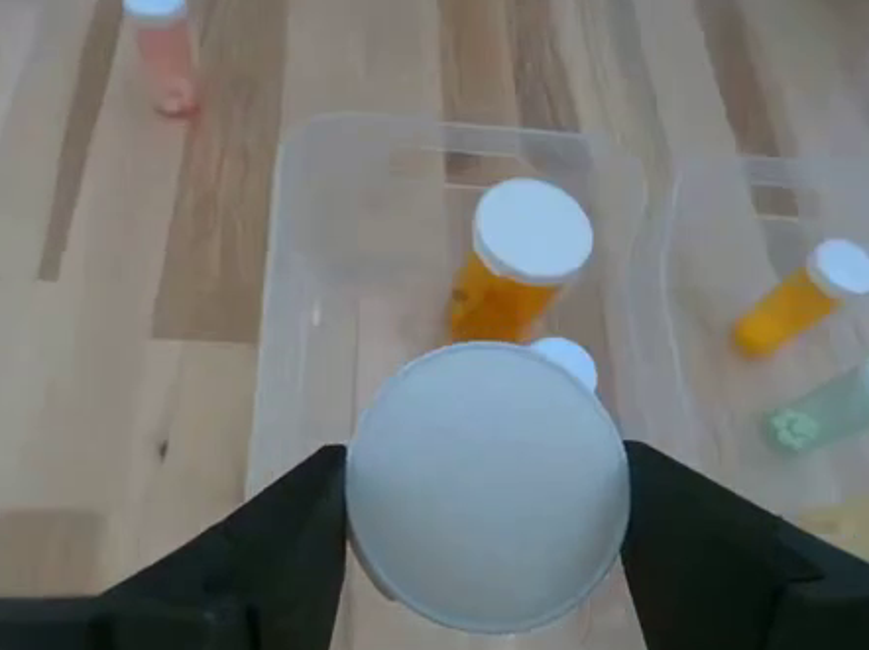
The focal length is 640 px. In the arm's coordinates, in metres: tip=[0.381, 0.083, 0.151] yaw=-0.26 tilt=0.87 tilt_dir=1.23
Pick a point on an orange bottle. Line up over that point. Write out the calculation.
Orange bottle: pixel (531, 222)
Going straight down, the gripper lands at: (454, 464)
Gap right in the image ≈ 0.048 m
Gap up in the image ≈ 0.122 m
Image right, in the arm's axes = (cos(yaw), sin(yaw)) = (cos(-0.26), sin(-0.26)) = (0.966, -0.257)
Image up, in the arm's axes = (-sin(yaw), cos(yaw)) = (0.257, 0.966)
Move = gap right × image right + gap up × image up = 0.048 × (0.966, -0.257) + 0.122 × (0.257, 0.966) = (0.078, 0.106) m
Target = tip + move = (0.381, 0.083) + (0.078, 0.106) = (0.459, 0.189) m
Distance to move = √(0.078² + 0.106²) = 0.132 m
Lined up before the move (within 0.02 m)? 0.132 ≥ 0.02, so no
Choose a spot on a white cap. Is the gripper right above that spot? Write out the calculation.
White cap: pixel (488, 472)
Going straight down, the gripper lands at: (454, 464)
Gap right in the image ≈ 0.003 m
Gap up in the image ≈ -0.004 m
Image right, in the arm's axes = (cos(yaw), sin(yaw)) = (cos(-0.26), sin(-0.26)) = (0.966, -0.257)
Image up, in the arm's axes = (-sin(yaw), cos(yaw)) = (0.257, 0.966)
Move = gap right × image right + gap up × image up = 0.003 × (0.966, -0.257) + (-0.004) × (0.257, 0.966) = (0.002, -0.005) m
Target = tip + move = (0.381, 0.083) + (0.002, -0.005) = (0.383, 0.078) m
Distance to move = √(0.002² + (-0.005)²) = 0.005 m
Lined up (within 0.02 m)? 0.005 < 0.02, so yes
